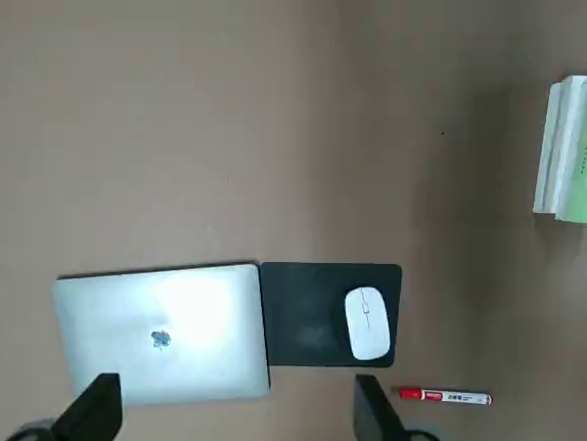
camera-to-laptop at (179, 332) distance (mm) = 596
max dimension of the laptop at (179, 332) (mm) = 307
